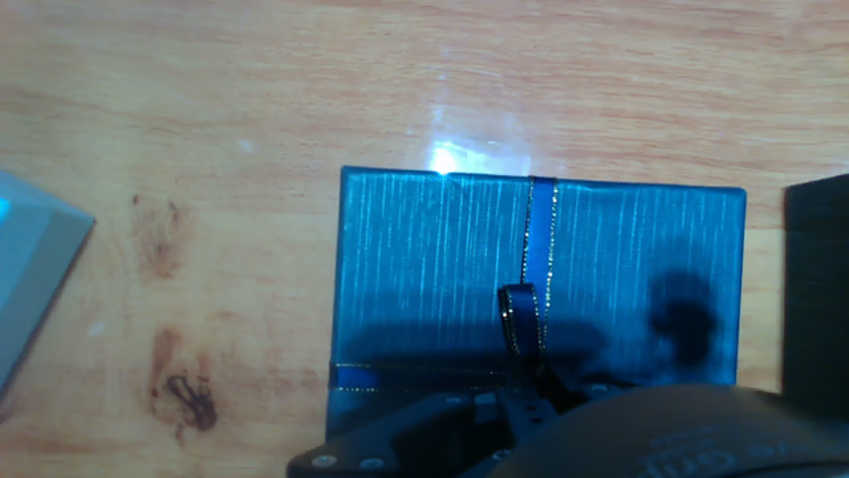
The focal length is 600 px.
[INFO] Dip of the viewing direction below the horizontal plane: 89 deg
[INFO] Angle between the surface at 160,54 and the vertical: 90 deg
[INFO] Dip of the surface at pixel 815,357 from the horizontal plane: 88 deg
